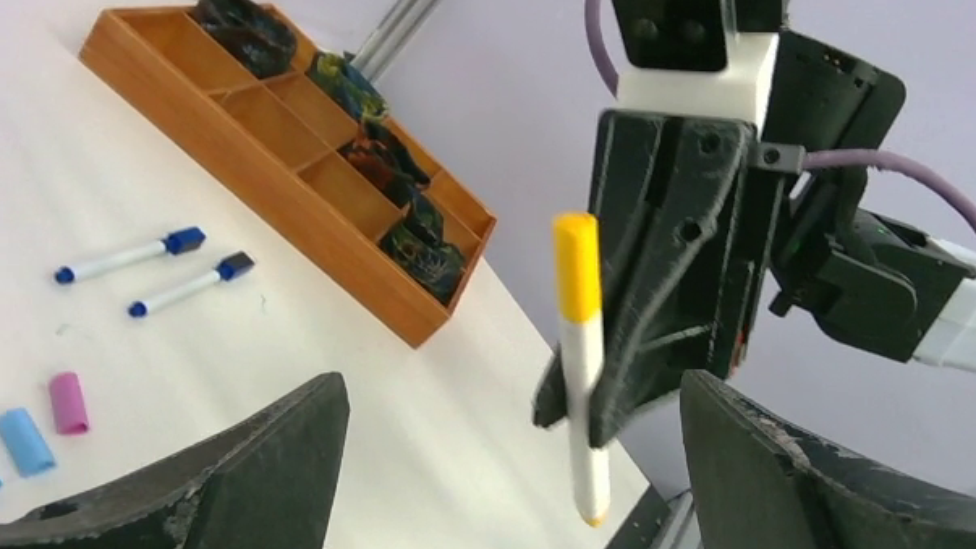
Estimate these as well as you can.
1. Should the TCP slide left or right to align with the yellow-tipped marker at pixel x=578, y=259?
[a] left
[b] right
b
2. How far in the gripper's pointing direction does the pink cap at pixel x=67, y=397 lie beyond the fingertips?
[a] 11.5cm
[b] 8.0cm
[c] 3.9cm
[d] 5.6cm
b
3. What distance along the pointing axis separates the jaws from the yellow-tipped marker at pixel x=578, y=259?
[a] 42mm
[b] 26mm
a
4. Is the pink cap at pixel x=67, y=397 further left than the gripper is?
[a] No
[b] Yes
b
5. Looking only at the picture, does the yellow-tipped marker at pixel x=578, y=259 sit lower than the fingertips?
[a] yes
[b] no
b
